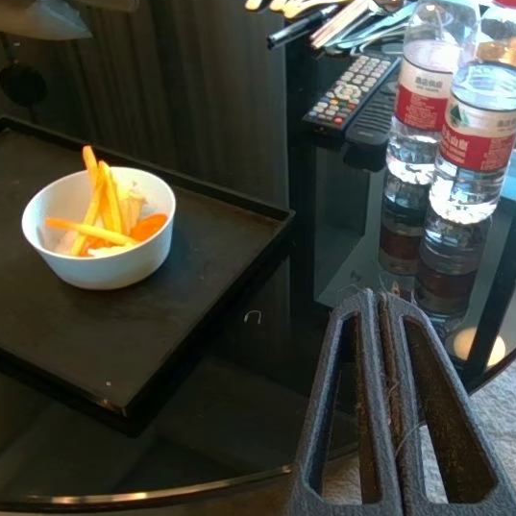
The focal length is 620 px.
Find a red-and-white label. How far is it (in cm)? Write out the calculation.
Location: (478, 131)
Edges: (443, 127), (514, 142)
Apparent size = √((514 − 443)² + (142 − 127)²) = 73 px
True size ≈ 6.1 cm
Depth = focal length × true size / apparent size = 620 × 6.1 / 73 = 51.8 cm
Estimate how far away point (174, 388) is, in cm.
45.2
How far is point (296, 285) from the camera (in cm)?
52.6
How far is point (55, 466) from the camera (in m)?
0.41
